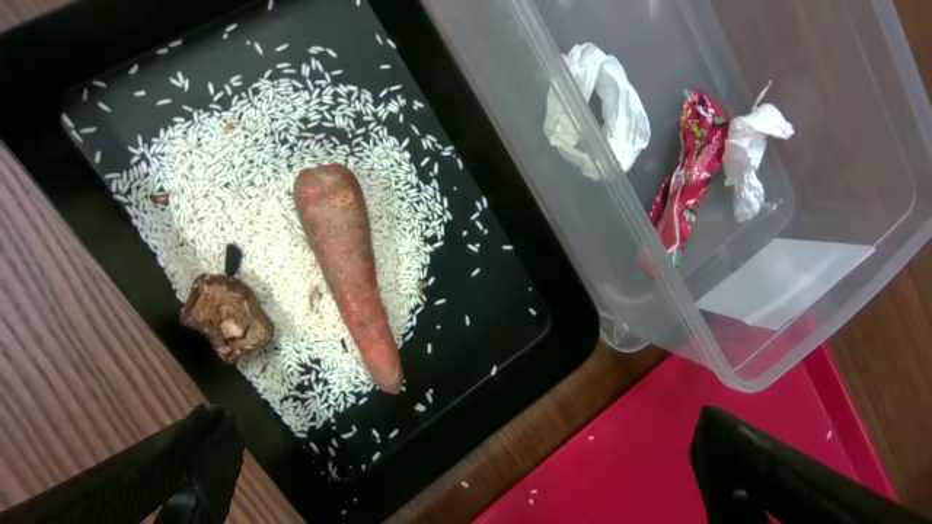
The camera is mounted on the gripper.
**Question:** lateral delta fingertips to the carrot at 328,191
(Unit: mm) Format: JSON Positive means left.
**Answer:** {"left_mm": 66}

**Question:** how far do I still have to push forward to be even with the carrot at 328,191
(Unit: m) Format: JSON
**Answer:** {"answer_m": 0.148}

